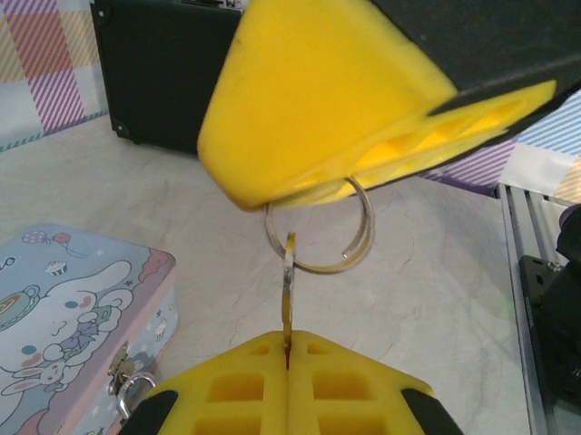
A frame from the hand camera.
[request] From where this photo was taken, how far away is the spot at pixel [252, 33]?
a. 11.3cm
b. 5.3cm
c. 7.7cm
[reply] b.
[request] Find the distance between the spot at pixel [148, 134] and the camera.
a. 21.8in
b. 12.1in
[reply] a.
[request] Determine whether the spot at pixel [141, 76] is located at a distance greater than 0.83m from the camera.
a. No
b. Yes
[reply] a.
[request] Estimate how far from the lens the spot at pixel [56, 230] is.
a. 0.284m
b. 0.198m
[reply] a.
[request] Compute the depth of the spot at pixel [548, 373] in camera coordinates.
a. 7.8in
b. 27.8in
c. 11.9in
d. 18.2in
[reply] c.
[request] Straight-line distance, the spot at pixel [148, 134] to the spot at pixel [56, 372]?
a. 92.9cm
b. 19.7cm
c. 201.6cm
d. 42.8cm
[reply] d.
